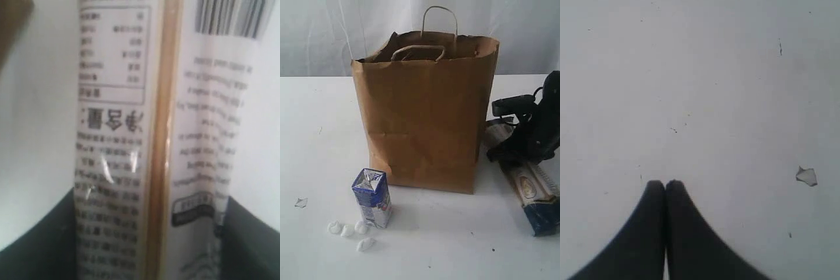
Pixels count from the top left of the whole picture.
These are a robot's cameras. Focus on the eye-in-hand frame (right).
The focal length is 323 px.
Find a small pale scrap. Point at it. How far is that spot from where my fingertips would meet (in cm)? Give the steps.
Where the fingertips would meet: pixel (664, 204), depth ≈ 12.0 cm
Small pale scrap: pixel (807, 175), depth ≈ 32.5 cm
Forward = object depth − fingertip depth = 32.5 − 12.0 = 20.5 cm
Right of the fingertips ≈ 14.5 cm
Down from the fingertips ≈ 2.6 cm
Straight-line distance = √(forward² + right² + down²) = √(20.5² + 14.5² + 2.6²) = 25.2 cm
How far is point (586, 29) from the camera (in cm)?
45.0
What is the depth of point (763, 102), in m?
0.389
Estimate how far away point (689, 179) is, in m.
0.307
